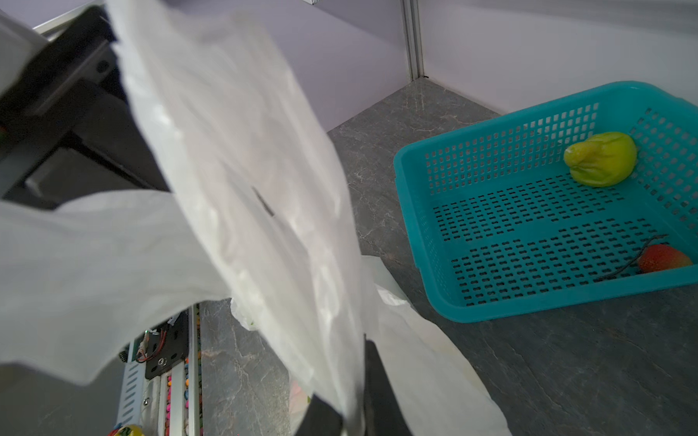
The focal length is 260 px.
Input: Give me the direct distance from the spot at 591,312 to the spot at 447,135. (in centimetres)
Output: Around 27.7 centimeters.
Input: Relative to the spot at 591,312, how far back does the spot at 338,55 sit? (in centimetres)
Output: Around 34.1 centimeters.
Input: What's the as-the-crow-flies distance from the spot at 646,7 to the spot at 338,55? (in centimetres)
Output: Around 54.1 centimeters.
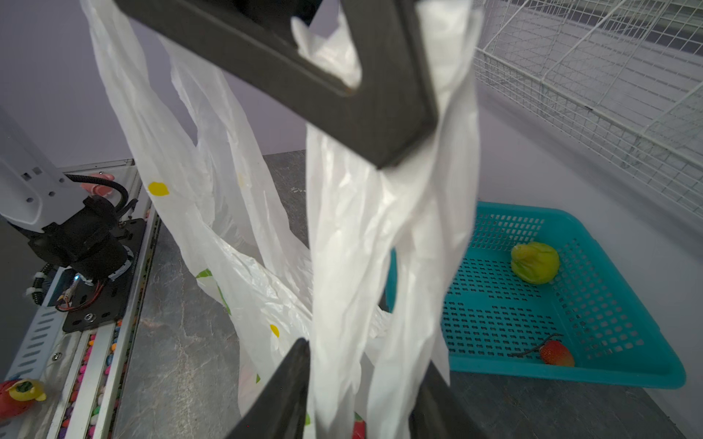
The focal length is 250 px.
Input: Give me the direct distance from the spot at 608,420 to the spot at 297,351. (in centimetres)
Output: Around 50.6 centimeters.
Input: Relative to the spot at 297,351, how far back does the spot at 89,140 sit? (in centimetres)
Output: Around 48.8 centimeters.
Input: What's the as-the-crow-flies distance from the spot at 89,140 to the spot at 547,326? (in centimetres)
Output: Around 100.7 centimeters.
